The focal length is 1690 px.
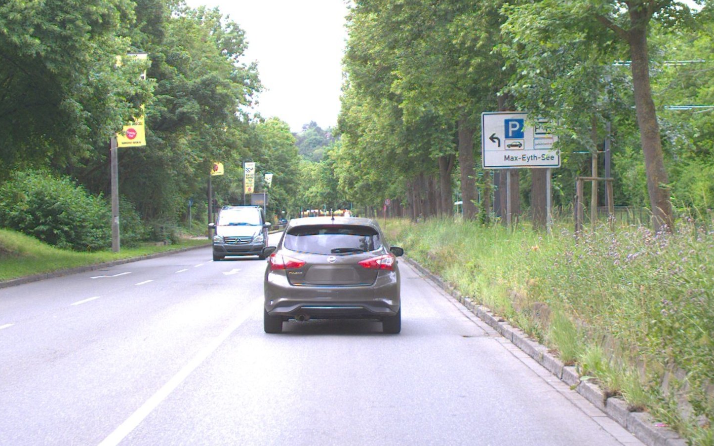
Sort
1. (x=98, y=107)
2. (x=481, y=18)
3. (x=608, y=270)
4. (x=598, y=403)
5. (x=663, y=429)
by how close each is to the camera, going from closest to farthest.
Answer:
(x=663, y=429) → (x=598, y=403) → (x=608, y=270) → (x=481, y=18) → (x=98, y=107)

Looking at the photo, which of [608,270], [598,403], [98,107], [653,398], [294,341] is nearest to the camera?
[653,398]

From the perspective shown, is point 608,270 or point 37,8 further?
point 37,8

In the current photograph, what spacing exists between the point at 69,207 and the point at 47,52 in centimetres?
2347

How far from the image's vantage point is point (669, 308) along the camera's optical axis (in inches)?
507

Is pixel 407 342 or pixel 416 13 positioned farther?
pixel 416 13

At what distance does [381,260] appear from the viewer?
818 inches

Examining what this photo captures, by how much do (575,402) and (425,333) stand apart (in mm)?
7779

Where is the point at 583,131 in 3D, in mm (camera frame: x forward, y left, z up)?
(30770, -4128, 1658)

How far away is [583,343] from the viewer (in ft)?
51.8

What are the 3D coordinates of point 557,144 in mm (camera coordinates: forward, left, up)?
(37356, -4415, 1729)

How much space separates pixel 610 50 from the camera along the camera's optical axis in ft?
85.1

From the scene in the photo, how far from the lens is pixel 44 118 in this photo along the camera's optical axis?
48872mm

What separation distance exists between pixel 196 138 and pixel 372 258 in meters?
59.6

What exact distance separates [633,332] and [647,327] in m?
0.59

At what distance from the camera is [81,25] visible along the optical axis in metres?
43.5

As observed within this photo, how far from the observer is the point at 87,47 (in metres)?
43.5

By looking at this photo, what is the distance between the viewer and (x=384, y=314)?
20732mm

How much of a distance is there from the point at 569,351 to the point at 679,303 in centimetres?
486

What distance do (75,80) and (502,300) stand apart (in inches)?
976

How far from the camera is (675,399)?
11176 millimetres

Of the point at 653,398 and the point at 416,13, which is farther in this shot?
the point at 416,13

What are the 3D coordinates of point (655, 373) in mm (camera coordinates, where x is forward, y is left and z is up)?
(12545, -2213, -1110)
